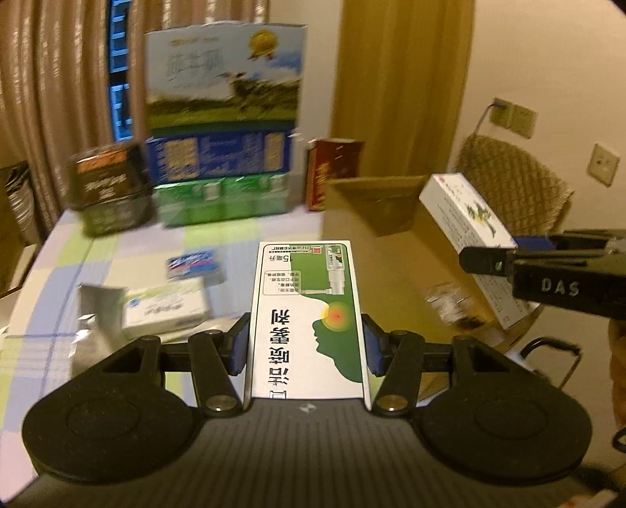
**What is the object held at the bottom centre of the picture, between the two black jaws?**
It is a white and green box with Chinese writing and the outline of a face in profile.

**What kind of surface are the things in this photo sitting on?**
They are on a table covered with a pastel checked cloth.

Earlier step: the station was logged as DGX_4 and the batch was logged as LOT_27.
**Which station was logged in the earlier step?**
The station was logged as DGX_4.

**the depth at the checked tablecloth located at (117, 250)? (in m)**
0.473 meters

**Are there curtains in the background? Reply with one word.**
Yes

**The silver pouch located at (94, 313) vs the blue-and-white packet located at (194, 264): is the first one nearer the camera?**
yes

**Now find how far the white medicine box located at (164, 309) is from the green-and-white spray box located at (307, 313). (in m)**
0.296 meters

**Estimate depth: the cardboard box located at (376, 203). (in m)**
0.515 meters

